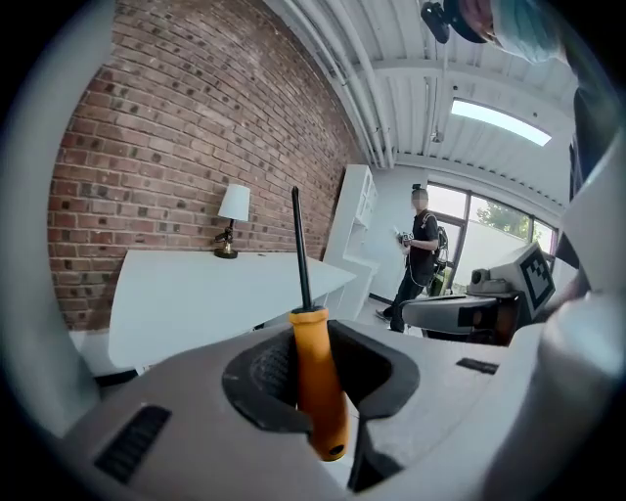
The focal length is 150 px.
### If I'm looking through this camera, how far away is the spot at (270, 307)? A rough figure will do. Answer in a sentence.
That's 43 cm.

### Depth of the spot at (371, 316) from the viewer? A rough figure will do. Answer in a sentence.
The spot at (371, 316) sits about 207 cm away.

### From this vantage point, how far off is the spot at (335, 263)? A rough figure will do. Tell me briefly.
Depth: 185 cm.

